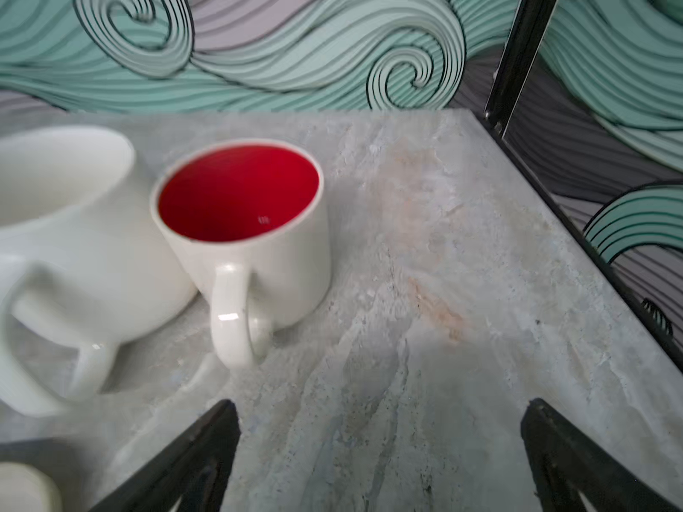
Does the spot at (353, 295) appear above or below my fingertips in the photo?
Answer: Above.
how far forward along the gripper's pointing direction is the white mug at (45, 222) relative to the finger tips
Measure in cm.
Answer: 5.1 centimetres.
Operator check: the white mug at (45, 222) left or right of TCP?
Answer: Left.
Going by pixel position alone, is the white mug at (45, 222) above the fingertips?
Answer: Yes.
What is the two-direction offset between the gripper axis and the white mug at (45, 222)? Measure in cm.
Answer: Left 14.1 centimetres and up 4.4 centimetres.
